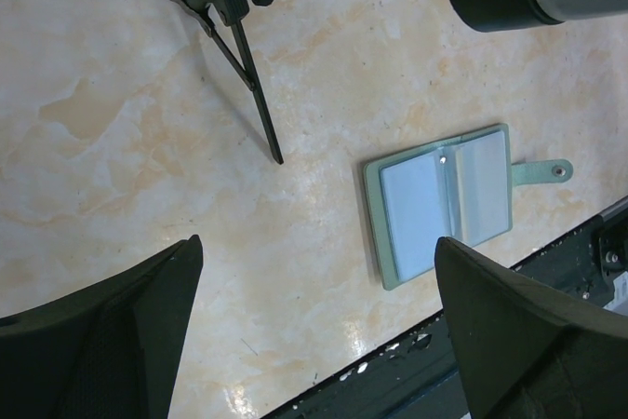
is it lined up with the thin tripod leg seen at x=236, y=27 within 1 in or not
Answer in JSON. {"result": false}
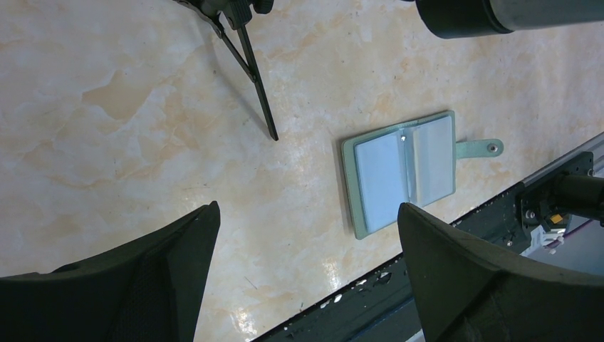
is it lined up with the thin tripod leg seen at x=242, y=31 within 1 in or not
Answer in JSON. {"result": false}
